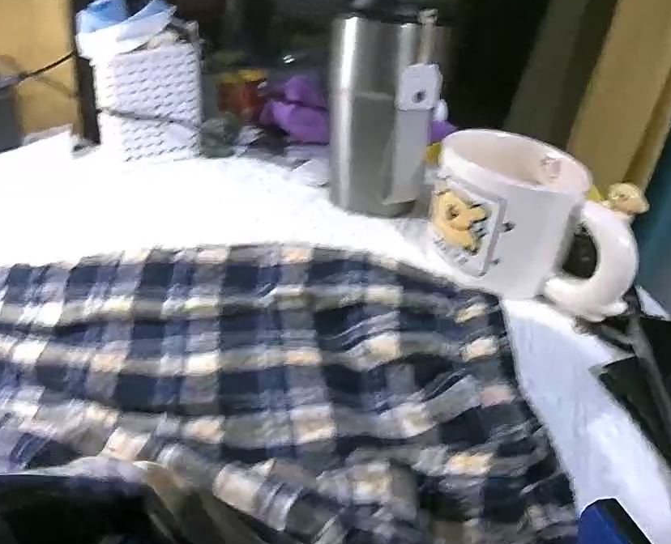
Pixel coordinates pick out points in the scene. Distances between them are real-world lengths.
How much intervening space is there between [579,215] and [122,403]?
0.266 meters

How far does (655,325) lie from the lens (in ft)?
0.839

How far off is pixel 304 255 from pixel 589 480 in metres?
0.190

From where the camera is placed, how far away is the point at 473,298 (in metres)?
0.254

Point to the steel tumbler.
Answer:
(372, 112)

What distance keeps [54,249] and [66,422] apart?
187 millimetres

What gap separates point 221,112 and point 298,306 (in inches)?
12.34

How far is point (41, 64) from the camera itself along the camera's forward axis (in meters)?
0.434

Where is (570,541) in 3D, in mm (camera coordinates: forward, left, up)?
(154, -90, -100)

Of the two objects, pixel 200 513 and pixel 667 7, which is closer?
pixel 200 513

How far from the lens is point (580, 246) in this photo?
0.293 meters

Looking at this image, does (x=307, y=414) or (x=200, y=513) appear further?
(x=307, y=414)

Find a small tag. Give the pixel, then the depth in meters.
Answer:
(416, 88), 0.307 meters

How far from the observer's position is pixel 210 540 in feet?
0.313

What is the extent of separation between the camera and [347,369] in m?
0.229

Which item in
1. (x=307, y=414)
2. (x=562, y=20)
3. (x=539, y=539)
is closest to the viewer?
(x=539, y=539)

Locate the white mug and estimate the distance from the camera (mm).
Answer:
[510, 222], 277 mm

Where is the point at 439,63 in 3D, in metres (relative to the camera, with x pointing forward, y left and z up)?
(0.308, -0.065, 0.141)

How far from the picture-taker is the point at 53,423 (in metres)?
0.194

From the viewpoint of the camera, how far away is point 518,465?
0.570 feet
